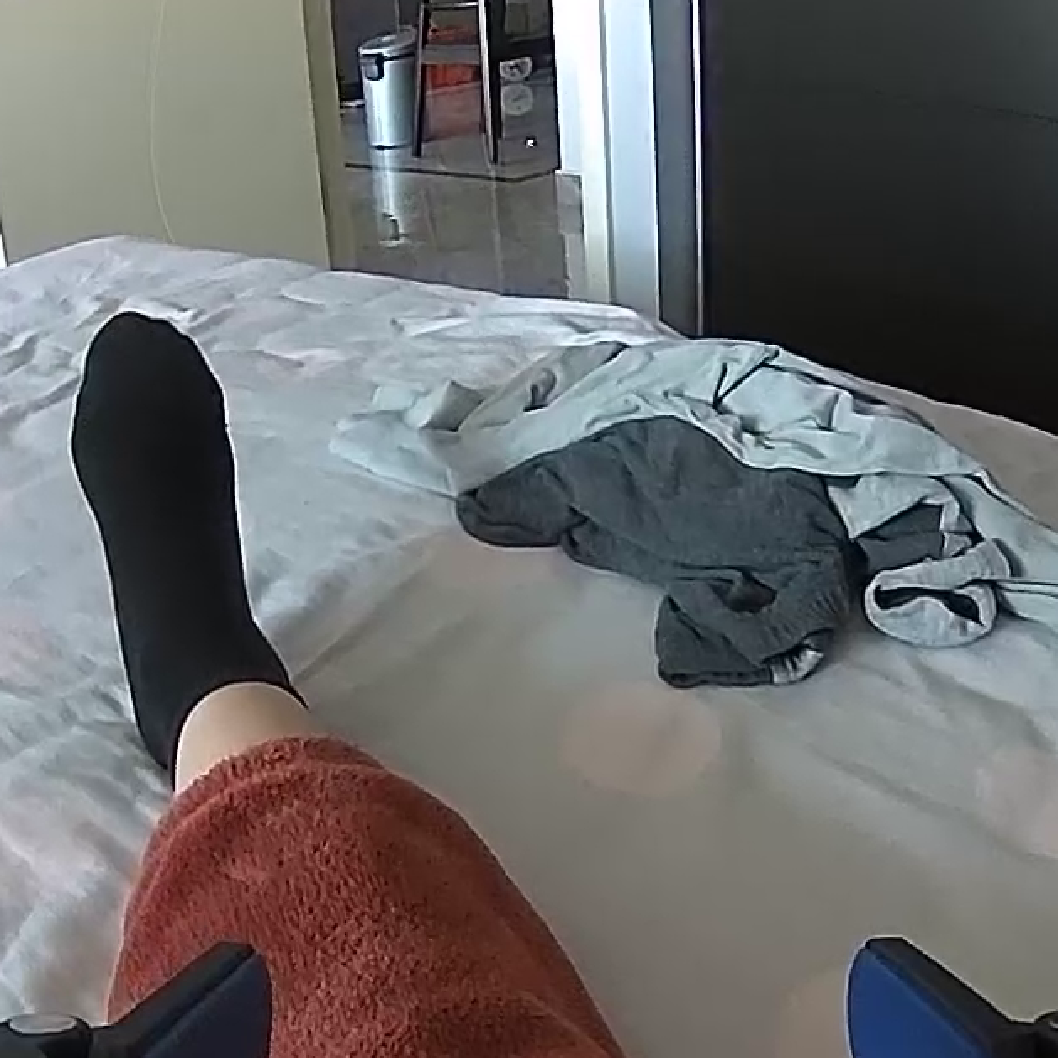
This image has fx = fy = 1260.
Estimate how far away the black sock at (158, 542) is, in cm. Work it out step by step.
Actual size ≈ 5.7 cm
Edges: (105, 556), (237, 522)
Size in pixels = √((237 - 105)² + (556 - 522)²) = 136 px
Depth = focal length · actual size / size in pixels = 1260 · 5.7 / 136 = 52.8 cm
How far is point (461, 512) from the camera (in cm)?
70.2
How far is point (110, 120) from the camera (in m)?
2.003
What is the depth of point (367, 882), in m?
0.332
